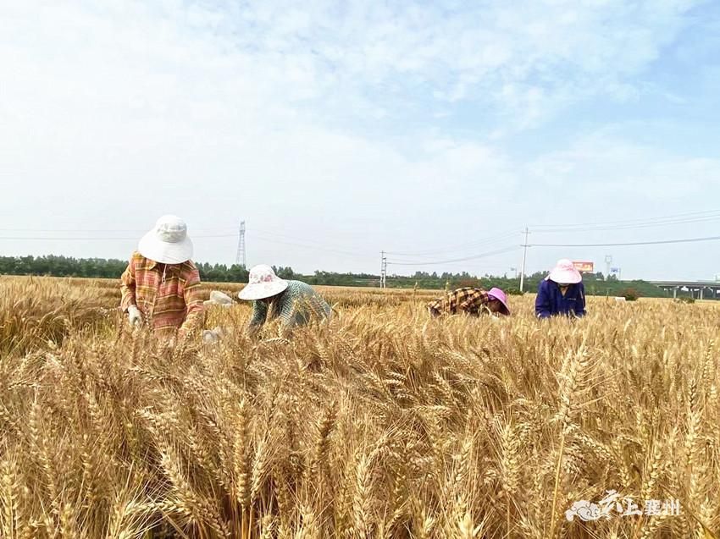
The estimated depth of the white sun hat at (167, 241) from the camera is 393.5 centimetres.
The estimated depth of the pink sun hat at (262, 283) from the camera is 407.3 centimetres.
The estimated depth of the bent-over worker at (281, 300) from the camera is 415.0 centimetres.
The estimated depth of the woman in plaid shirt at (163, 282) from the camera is 400.5 centimetres.
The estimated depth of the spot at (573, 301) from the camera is 544.2 centimetres.
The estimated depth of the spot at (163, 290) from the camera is 399.6 centimetres.
